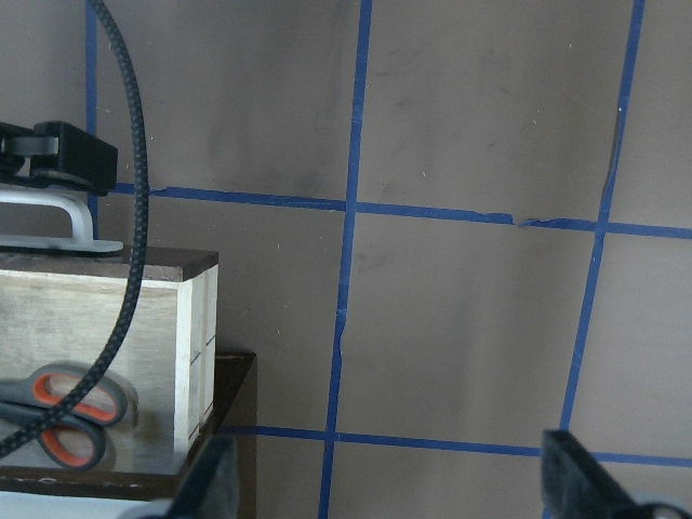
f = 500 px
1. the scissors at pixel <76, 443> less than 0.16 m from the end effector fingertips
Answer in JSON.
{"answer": false}
